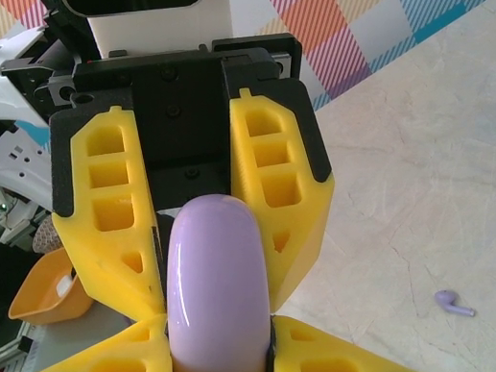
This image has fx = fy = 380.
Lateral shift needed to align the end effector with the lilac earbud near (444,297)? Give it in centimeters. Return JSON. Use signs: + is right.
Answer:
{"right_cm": 20.7}
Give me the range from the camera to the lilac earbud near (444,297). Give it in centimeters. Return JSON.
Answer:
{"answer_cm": 34.4}
